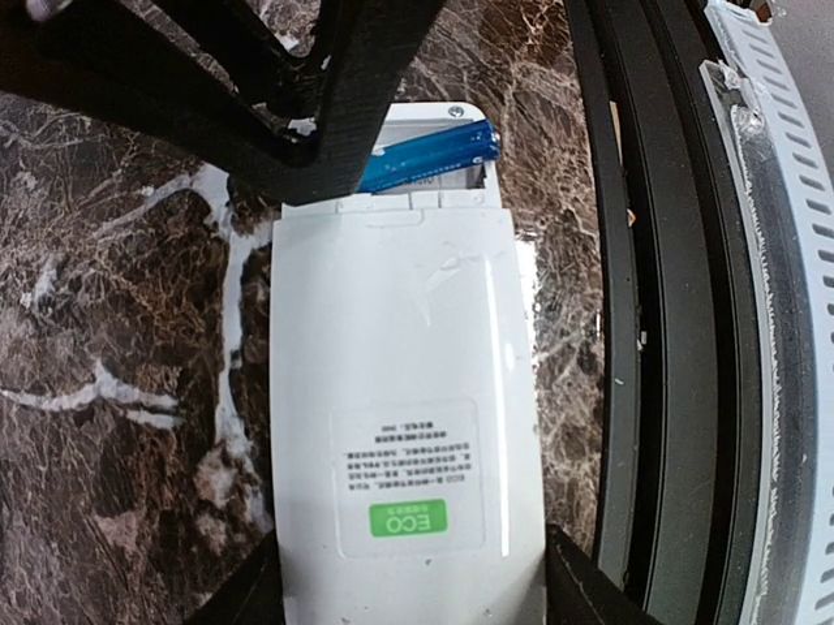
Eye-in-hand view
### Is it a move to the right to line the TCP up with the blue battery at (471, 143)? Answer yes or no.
Yes.

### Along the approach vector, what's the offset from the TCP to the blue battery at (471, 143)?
About 1.7 inches.

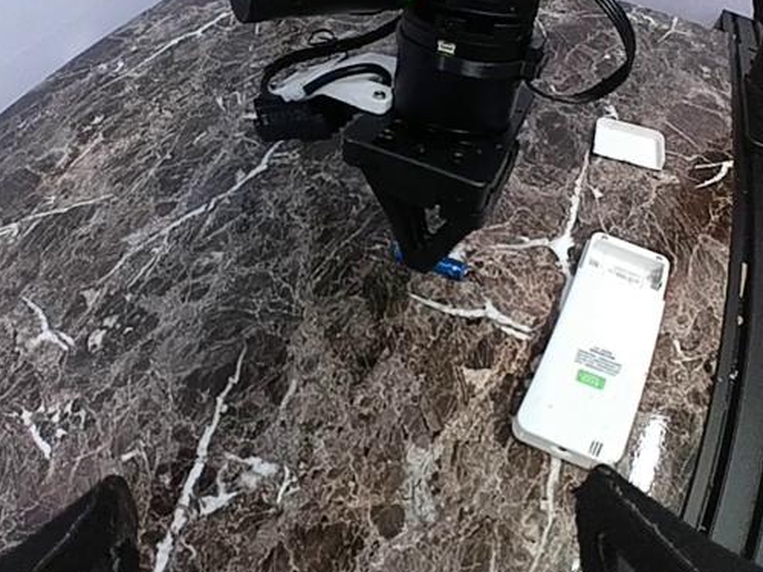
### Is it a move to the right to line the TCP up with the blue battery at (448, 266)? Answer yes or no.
Yes.

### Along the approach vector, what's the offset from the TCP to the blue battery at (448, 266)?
About 7.8 inches.

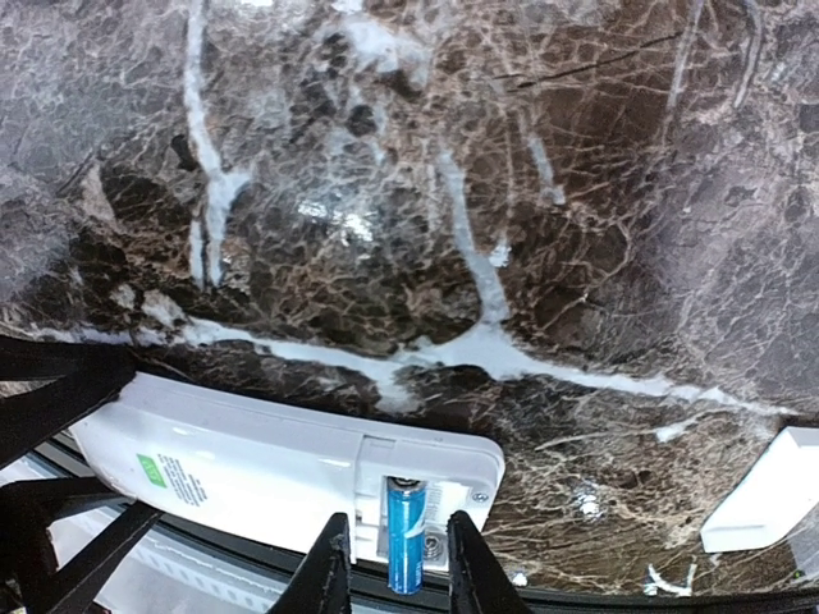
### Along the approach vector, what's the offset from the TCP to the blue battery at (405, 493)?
About 0.4 inches.

